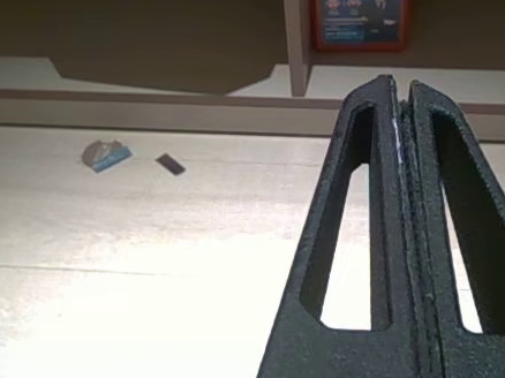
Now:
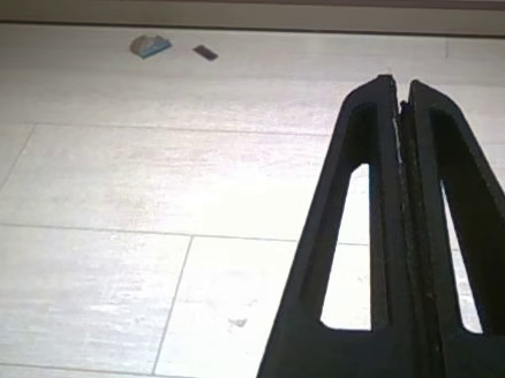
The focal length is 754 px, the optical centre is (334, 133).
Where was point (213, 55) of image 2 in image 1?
[180, 169]
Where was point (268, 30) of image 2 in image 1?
[244, 134]
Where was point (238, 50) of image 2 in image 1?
[209, 161]
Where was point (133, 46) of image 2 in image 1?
[85, 156]
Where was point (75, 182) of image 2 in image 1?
[6, 351]
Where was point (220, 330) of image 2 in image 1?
out of view
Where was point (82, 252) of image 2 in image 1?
out of view
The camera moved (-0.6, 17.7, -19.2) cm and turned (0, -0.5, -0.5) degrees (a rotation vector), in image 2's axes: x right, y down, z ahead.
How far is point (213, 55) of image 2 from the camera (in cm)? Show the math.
Same point in image 1: (180, 169)
Lens distortion: small
Without the rotation = (180, 169) rotated by (0, 0.5, 0.5) degrees = (187, 168)
Parallax in y = 168 - 55 = 113 px
Pixels from centre = 168 - 133 = 35 px
Depth = (focal length · move down - pixels from centre · move ahead) / parallax = (754 · 17.7 - 35 · (-19.2)) / 113 = (13345.8 - (-672)) / 113 = 14017.8 / 113 = 124.1 cm
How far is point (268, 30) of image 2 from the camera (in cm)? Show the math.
Same point in image 1: (244, 134)
Lens distortion: small
Without the rotation = (244, 134) rotated by (0, 0.5, 0.5) degrees = (251, 133)
Parallax in y = 133 - 30 = 103 px
Pixels from centre = 133 - 133 = 0 px
Depth = (focal length · move down - pixels from centre · move ahead) / parallax = (754 · 17.7 - 0 · (-19.2)) / 103 = (13345.8 - 0) / 103 = 13345.8 / 103 = 129.6 cm
